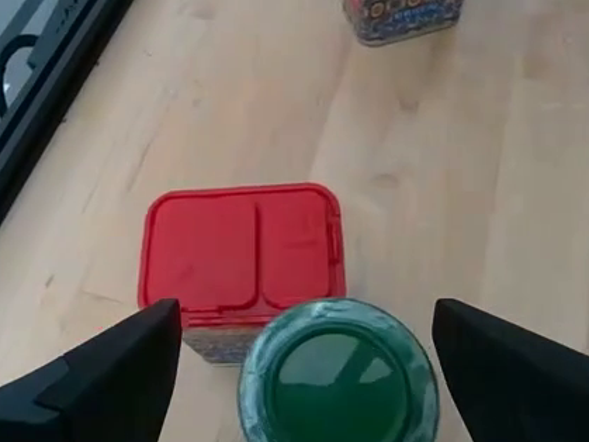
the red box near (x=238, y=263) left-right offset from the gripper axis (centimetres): left by 2
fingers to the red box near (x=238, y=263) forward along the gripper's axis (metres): 0.03
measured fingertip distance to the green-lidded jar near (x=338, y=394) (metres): 0.02
